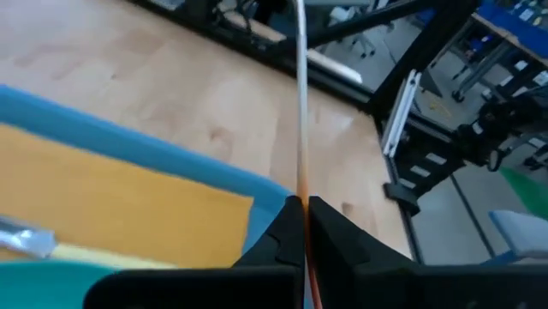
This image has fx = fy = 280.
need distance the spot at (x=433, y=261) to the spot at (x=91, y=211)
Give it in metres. Best guess: 1.81 m.
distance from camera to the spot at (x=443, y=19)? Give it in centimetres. Depth: 41 cm.
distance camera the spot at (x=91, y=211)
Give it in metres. I'd say 0.20 m.
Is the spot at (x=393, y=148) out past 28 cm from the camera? Yes
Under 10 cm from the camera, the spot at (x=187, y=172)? No
